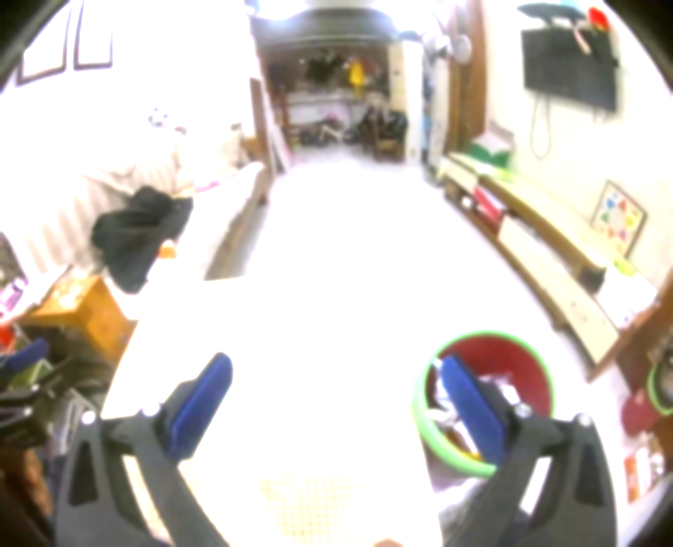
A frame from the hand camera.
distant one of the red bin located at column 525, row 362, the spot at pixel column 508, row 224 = spot at pixel column 508, row 224
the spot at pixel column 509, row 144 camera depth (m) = 1.43
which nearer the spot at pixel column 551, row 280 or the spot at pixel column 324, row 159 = spot at pixel column 551, row 280
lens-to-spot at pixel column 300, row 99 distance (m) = 3.69
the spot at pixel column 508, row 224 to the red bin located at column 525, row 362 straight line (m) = 1.17
